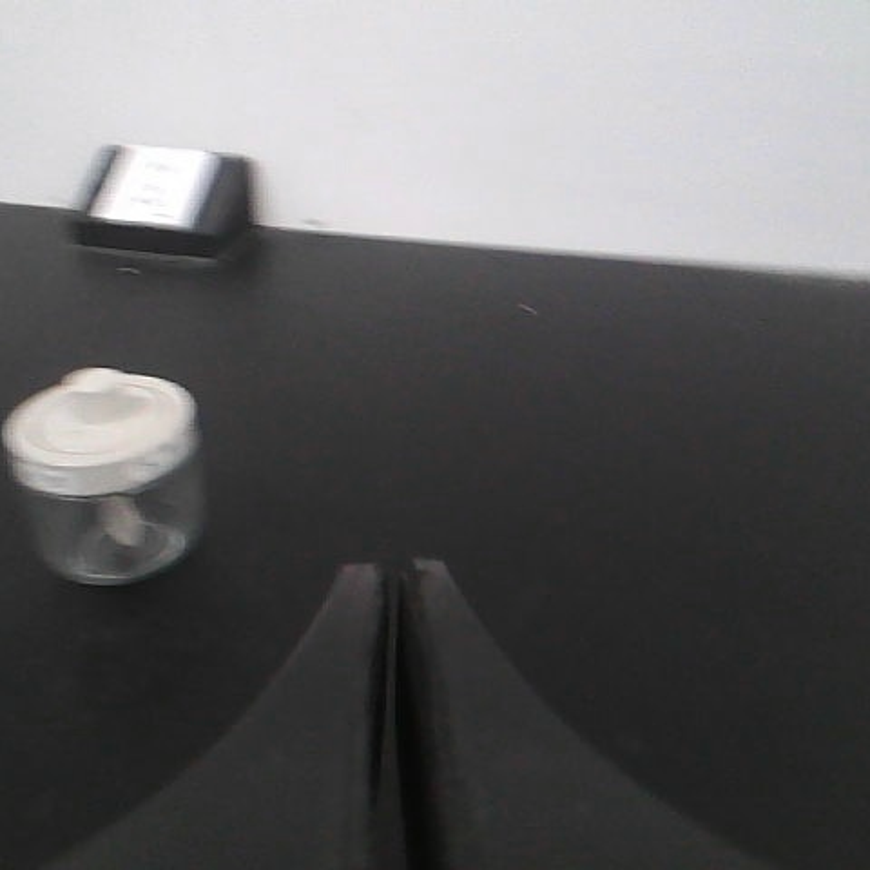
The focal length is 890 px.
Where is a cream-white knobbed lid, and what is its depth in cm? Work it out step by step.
Location: (104, 434)
Endpoints: (5, 442), (194, 419)
Apparent size = sqrt((194 - 5)^2 + (442 - 419)^2) = 190 px
Actual size ≈ 8.4 cm
Distance from the camera = focal length * actual size / apparent size = 890 * 8.4 / 190 = 39.3 cm
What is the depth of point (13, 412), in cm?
58.1
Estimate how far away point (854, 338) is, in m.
0.649
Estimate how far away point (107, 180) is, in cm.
82.7
